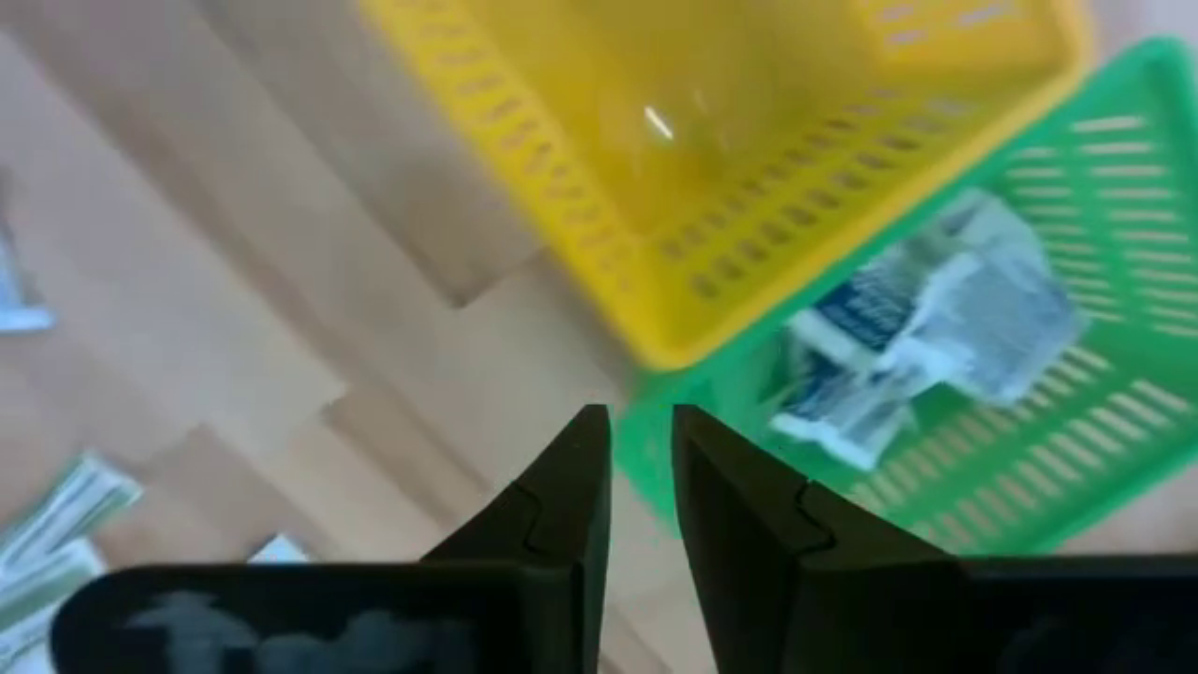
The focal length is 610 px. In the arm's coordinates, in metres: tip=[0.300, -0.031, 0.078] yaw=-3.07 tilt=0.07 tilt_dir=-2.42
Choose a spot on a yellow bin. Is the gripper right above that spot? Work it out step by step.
Yellow bin: at (618, 281)
Where the gripper would land: (633, 375)
Offset right in the picture: about -0.003 m
Offset up in the picture: about 0.020 m
Picture right, in the arm's axes = (cos(yaw), sin(yaw)) = (cos(-3.07), sin(-3.07)) = (-0.997, -0.072)
Picture up, in the arm's axes = (-sin(yaw), cos(yaw)) = (0.072, -0.997)
Move = offset right * picture right + offset up * picture up = -0.003 * (-0.997, -0.072) + 0.020 * (0.072, -0.997) = (0.004, -0.020) m
Goal = tip + move = (0.300, -0.031) + (0.004, -0.020) = (0.304, -0.051) m
Distance to move = sqrt(0.004^2 + (-0.020)^2) = 0.02040 m
Lined up (within 0.02 m)? 0.02040 >= 0.02, so no
